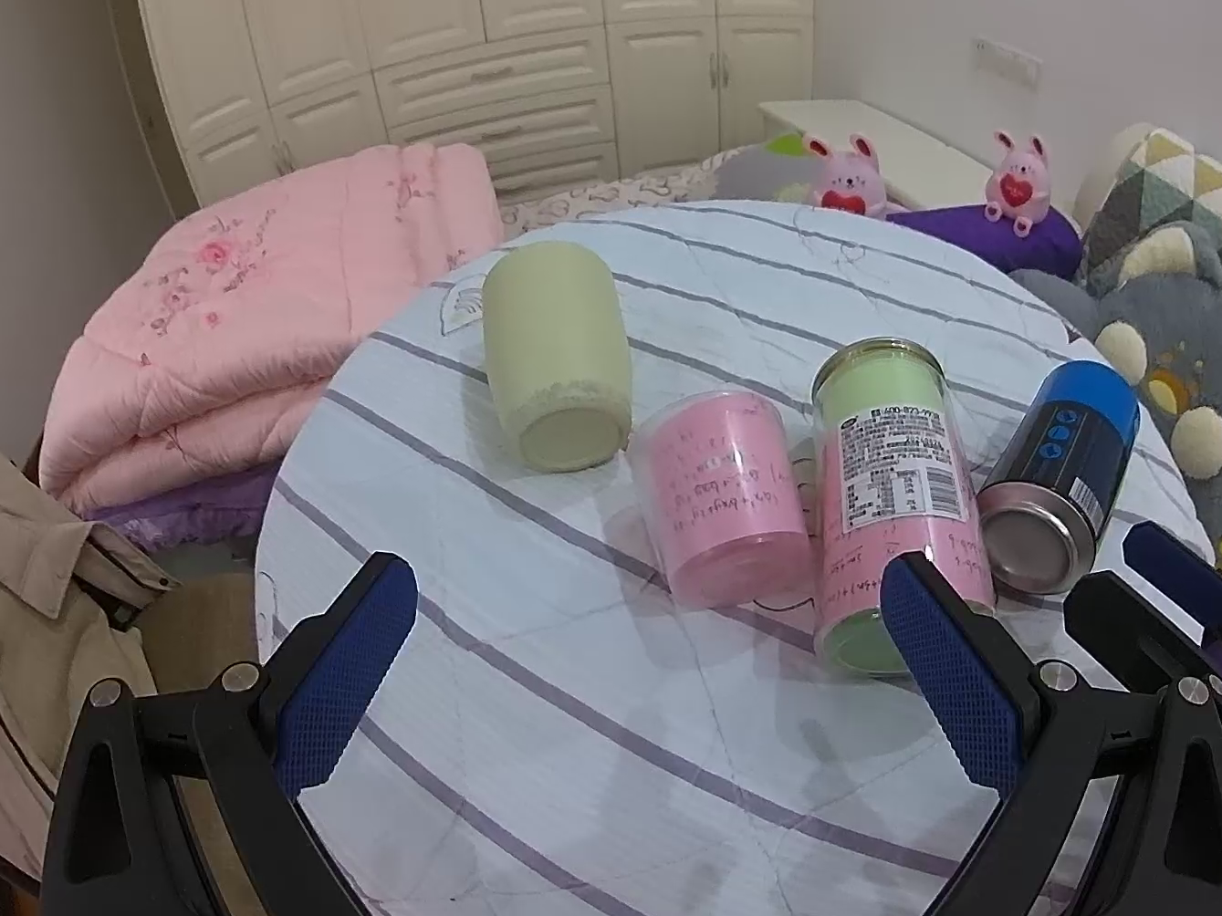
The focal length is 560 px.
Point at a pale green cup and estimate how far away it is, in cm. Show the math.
Pixel: (558, 357)
Edges: (487, 368), (627, 345)
Size in pixels = √((627 − 487)² + (368 − 345)²) = 142 px
Physical size ≈ 7.0 cm
Distance = focal length × physical size / size in pixels = 560 × 7.0 / 142 = 27.6 cm
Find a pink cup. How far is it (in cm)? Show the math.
Pixel: (710, 463)
Edges: (695, 397), (744, 601)
Size in pixels = √((744 − 695)² + (601 − 397)²) = 210 px
Physical size ≈ 8.5 cm
Distance = focal length × physical size / size in pixels = 560 × 8.5 / 210 = 22.7 cm
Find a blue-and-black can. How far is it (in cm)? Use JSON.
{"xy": [1045, 504], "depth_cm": 17.6}
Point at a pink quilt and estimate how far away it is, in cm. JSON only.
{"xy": [198, 373], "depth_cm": 63.3}
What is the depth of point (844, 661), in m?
0.183
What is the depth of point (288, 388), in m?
0.711
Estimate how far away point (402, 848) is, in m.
0.143
